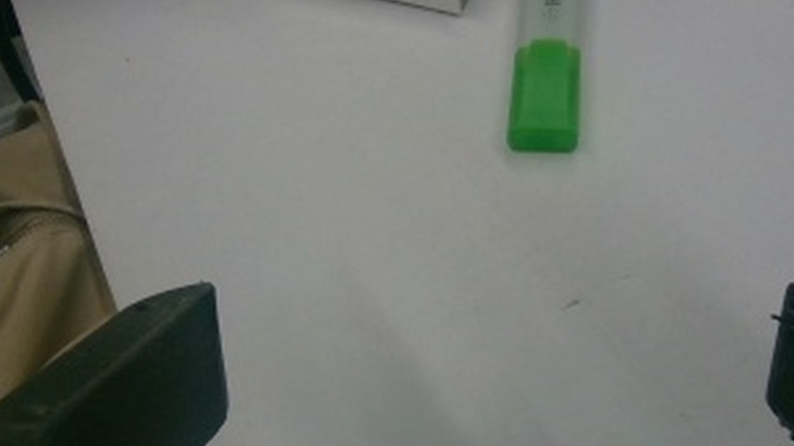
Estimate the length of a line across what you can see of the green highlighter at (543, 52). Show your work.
Actual size ≈ 2.2 cm
Edge pixels: (519, 52), (580, 53)
Size in pixels = sqrt((580 - 519)^2 + (53 - 52)^2) = 61 px
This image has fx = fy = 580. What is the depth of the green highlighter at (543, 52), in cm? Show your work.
Distance = focal length * actual size / size in pixels = 580 * 2.2 / 61 = 20.9 cm
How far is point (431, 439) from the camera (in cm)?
15.3
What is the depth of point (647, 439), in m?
0.147
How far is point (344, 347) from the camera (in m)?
0.170
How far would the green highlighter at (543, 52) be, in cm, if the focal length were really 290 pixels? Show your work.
Distance = focal length * actual size / size in pixels = 290 * 2.2 / 61 = 10.5 cm
